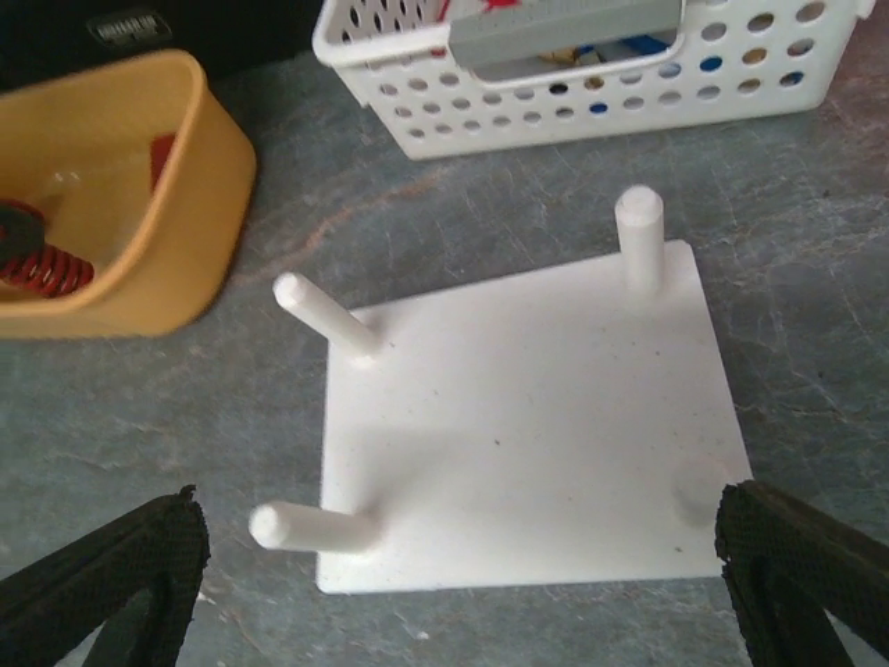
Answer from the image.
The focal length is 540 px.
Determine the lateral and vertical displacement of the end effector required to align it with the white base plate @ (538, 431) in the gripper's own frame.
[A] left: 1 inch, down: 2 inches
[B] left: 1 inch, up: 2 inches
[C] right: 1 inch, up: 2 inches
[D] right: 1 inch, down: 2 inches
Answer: D
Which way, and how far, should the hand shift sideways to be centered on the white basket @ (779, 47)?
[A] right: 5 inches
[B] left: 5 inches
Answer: A
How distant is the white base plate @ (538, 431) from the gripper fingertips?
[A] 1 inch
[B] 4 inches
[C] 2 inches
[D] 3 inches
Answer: B
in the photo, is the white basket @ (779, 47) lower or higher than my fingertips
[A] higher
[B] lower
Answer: A
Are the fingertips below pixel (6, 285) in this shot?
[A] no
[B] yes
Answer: B
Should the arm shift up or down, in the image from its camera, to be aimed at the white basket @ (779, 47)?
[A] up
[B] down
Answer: A
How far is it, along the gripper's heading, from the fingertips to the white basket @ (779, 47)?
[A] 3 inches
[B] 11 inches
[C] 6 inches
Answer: C
